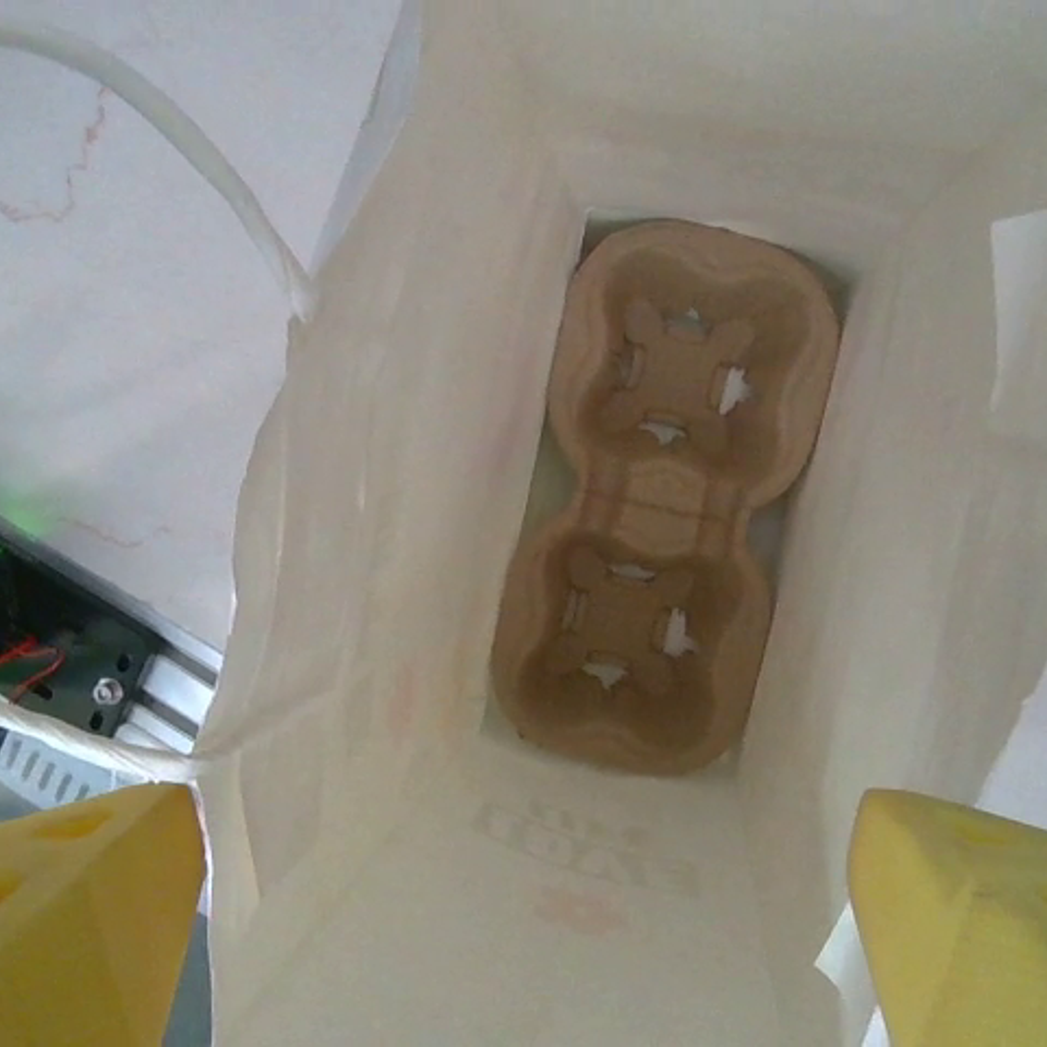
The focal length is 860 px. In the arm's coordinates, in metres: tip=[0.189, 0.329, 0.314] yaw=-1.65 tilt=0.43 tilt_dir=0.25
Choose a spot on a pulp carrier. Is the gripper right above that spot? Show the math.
Pulp carrier: pixel (662, 502)
Spot straight below the gripper: (617, 563)
Offset right in the image ≈ 0.018 m
Offset up in the image ≈ 0.028 m
Image right, in the arm's axes = (cos(yaw), sin(yaw)) = (cos(-1.65), sin(-1.65)) = (-0.079, -0.997)
Image up, in the arm's axes = (-sin(yaw), cos(yaw)) = (0.997, -0.079)
Move = offset right · image right + offset up · image up = 0.018 · (-0.079, -0.997) + 0.028 · (0.997, -0.079) = (0.026, -0.020) m
Goal = tip + move = (0.189, 0.329) + (0.026, -0.020) = (0.215, 0.309) m
Length of the move = √(0.026² + (-0.020)²) = 0.033 m
Lined up (within 0.02 m)? 0.033 ≥ 0.02, so no
